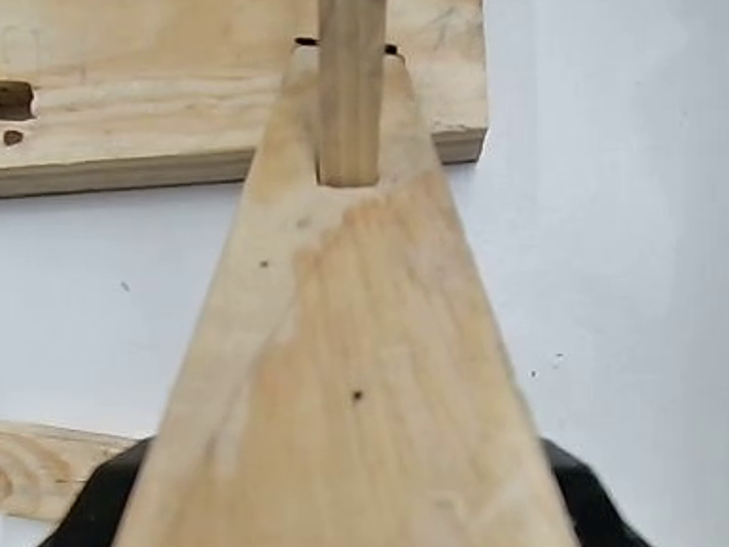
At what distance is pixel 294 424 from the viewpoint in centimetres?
6.3

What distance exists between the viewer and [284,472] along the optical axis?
2.34 inches

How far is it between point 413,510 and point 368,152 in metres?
0.052

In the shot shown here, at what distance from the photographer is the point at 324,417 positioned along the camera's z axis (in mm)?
64

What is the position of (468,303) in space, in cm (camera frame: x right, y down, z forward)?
(1.3, 0.4, 7.5)

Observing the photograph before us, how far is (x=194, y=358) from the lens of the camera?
0.069 m

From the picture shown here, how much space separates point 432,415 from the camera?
65mm

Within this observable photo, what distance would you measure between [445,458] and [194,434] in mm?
29

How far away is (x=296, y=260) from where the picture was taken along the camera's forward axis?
0.079m

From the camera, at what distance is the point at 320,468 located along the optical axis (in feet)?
0.196

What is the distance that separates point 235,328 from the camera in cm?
7.1

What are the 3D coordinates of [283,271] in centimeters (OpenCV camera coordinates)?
(-1.1, 0.0, 7.7)

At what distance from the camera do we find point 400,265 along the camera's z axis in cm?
7.9

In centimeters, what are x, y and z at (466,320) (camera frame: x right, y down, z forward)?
(1.3, 0.6, 7.3)
